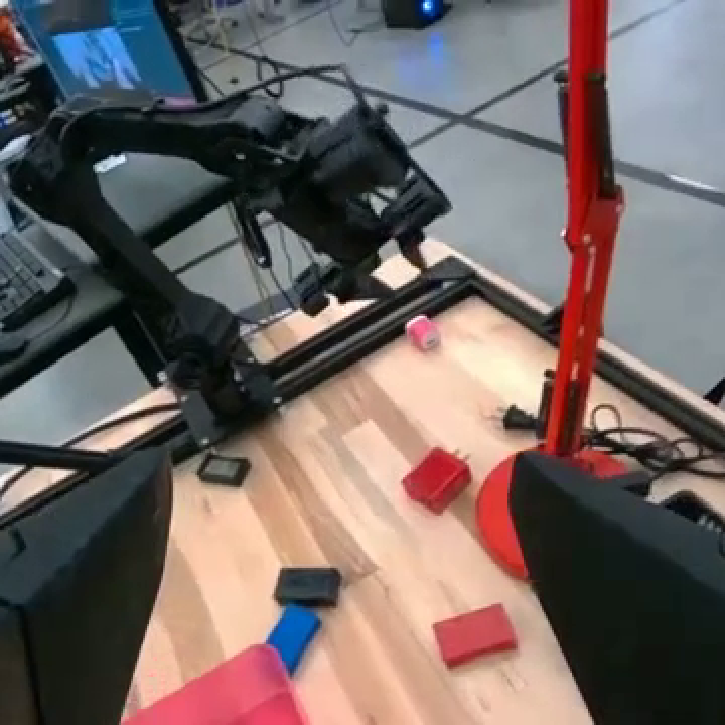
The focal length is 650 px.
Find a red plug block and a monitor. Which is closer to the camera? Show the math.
Red plug block: pixel (436, 482), depth ≈ 66.2 cm
Monitor: pixel (109, 43), depth ≈ 107.6 cm
Compare the depths: 66.2 < 107.6
Closer to the camera: red plug block
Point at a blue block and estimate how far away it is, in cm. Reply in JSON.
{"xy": [293, 633], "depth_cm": 60.2}
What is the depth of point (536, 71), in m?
3.63
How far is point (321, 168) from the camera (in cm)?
57.1
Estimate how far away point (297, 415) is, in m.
0.85
